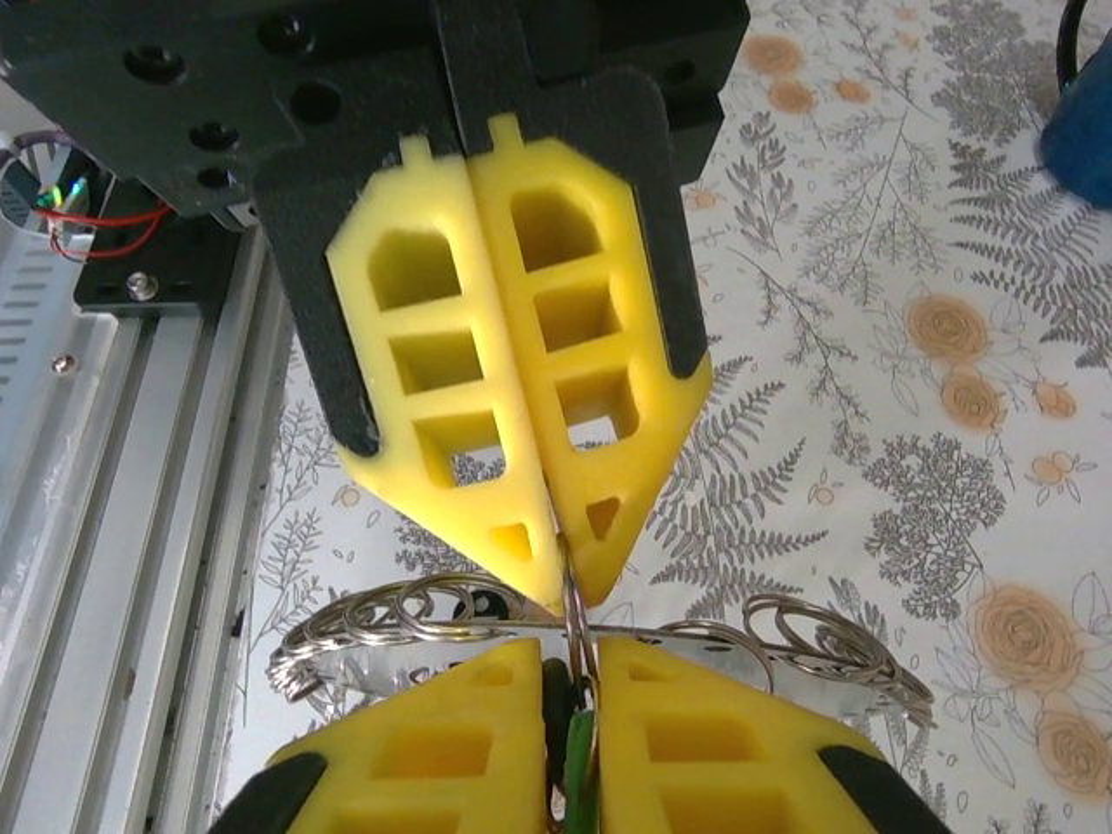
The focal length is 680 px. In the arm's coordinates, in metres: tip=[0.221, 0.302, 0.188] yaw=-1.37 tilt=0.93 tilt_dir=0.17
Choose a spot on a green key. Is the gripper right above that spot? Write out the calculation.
Green key: pixel (584, 781)
Spot straight below the gripper: (549, 738)
Offset right in the picture ≈ 0.001 m
Offset up in the picture ≈ -0.012 m
Picture right, in the arm's axes = (cos(yaw), sin(yaw)) = (cos(-1.37), sin(-1.37)) = (0.199, -0.980)
Picture up, in the arm's axes = (-sin(yaw), cos(yaw)) = (0.980, 0.199)
Move = offset right · picture right + offset up · picture up = 0.001 · (0.199, -0.980) + (-0.012) · (0.980, 0.199) = (-0.012, -0.003) m
Goal = tip + move = (0.221, 0.302) + (-0.012, -0.003) = (0.209, 0.299) m
Length of the move = √((-0.012)² + (-0.003)²) = 0.012 m
Lined up (within 0.02 m)? 0.012 < 0.02, so yes
